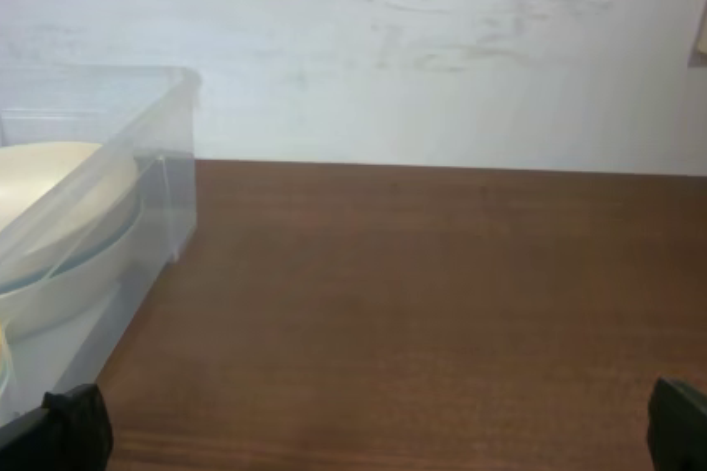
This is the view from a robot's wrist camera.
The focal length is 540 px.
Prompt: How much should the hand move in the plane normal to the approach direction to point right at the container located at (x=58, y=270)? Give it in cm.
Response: It's 17.2 centimeters to the left and 7.9 centimeters down in the gripper's frame.

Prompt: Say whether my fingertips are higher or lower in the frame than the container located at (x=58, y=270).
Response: In the frame, the fingertips appear lower than the container located at (x=58, y=270).

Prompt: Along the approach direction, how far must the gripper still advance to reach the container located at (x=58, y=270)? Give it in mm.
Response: I'd say 184 millimeters.

